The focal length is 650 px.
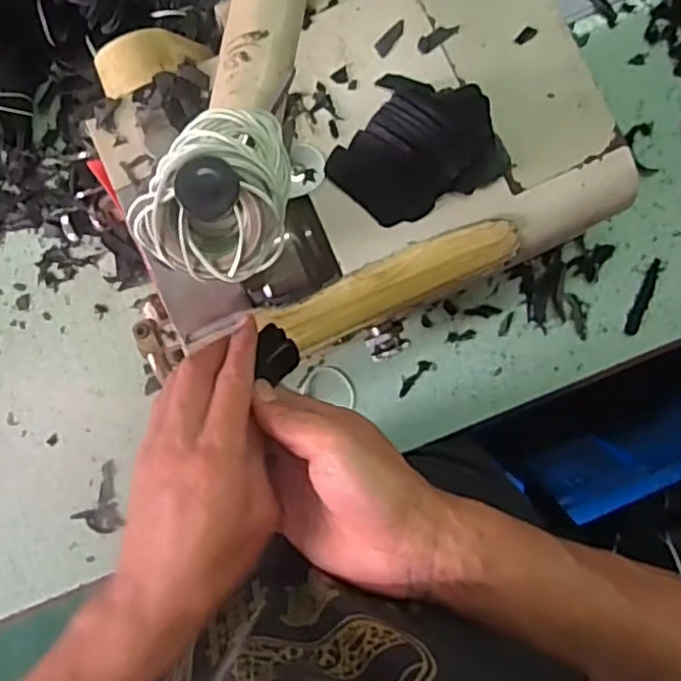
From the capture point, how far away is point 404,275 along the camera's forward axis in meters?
0.449

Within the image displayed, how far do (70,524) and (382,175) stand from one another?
39.8 cm

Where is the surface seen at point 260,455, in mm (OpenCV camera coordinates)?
(-45, 59, 366)

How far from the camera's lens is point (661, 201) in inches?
23.91

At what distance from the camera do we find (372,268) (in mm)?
445

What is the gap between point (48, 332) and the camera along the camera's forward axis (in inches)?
22.22

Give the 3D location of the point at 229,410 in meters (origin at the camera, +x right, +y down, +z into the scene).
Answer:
(-0.059, 0.034, 0.352)

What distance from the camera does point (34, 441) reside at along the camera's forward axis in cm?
57.3

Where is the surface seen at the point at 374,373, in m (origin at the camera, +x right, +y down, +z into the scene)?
(0.028, 0.024, 0.596)

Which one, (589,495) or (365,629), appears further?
(589,495)

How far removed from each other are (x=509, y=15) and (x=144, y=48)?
259mm

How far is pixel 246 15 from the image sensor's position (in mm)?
316

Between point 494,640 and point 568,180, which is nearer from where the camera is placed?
point 494,640

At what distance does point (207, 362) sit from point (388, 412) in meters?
0.263

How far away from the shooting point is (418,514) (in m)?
0.342

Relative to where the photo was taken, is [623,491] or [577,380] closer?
[577,380]

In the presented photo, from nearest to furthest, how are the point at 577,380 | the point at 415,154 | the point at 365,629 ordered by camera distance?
1. the point at 365,629
2. the point at 415,154
3. the point at 577,380

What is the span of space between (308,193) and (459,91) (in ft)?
0.413

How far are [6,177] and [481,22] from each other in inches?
16.48

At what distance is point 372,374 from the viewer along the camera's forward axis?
0.596m

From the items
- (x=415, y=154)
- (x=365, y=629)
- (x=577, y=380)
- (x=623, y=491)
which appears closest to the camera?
(x=365, y=629)

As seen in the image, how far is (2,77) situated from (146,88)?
0.591ft

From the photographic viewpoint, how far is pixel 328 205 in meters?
0.440
